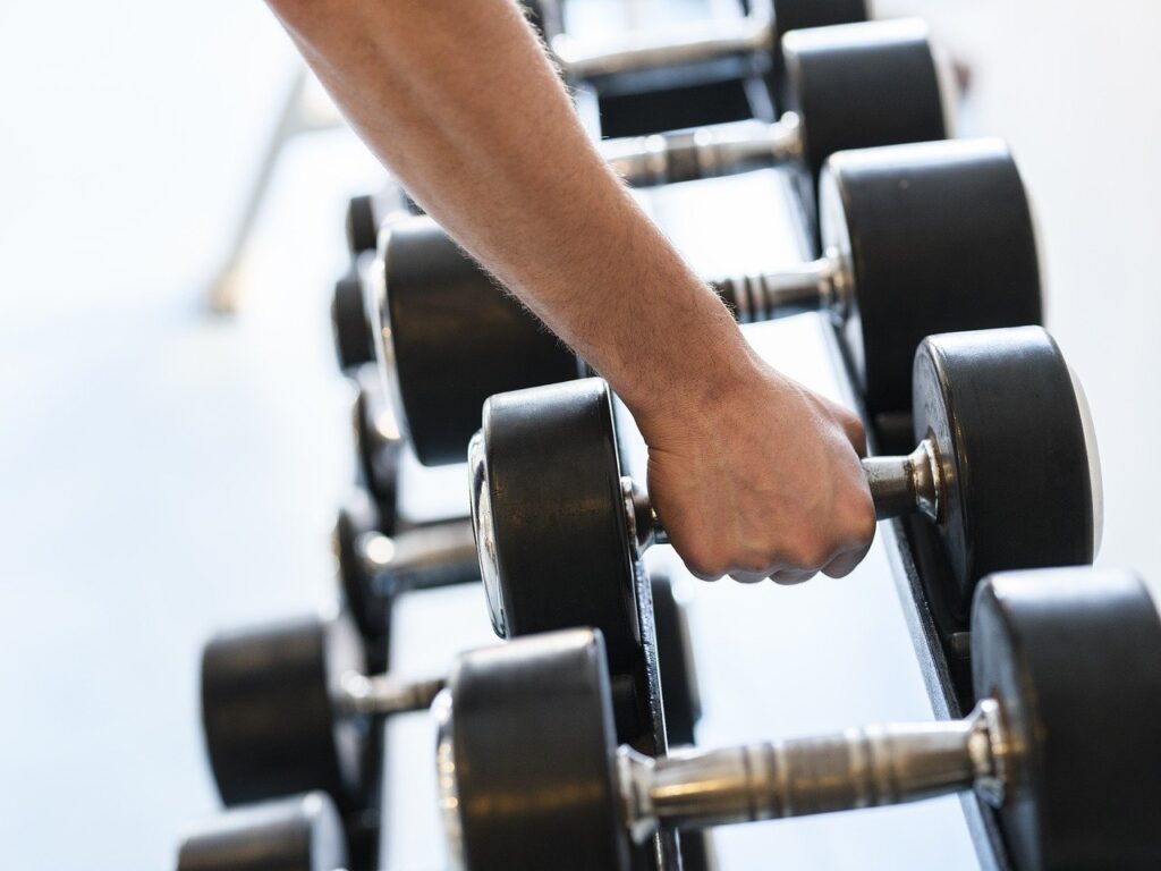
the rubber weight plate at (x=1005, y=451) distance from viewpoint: 85.6 centimeters.
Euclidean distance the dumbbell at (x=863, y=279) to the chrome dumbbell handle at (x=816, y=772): 30.1 centimeters.
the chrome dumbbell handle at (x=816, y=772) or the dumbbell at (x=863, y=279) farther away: The dumbbell.
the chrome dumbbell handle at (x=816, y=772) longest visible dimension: 14.1 centimeters.
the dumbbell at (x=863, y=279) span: 31.6 centimeters.
